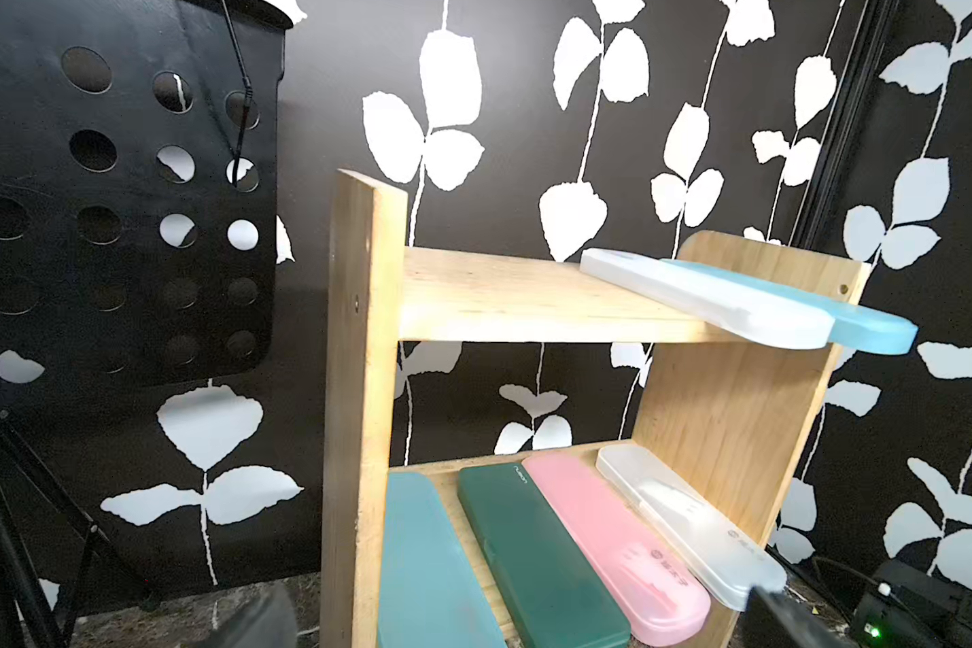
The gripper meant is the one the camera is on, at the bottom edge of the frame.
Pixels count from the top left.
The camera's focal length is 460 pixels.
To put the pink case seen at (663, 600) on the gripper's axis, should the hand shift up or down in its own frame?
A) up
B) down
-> B
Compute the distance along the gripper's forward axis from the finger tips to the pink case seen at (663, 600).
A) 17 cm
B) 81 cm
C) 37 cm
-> A
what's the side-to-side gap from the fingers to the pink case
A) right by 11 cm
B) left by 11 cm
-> A
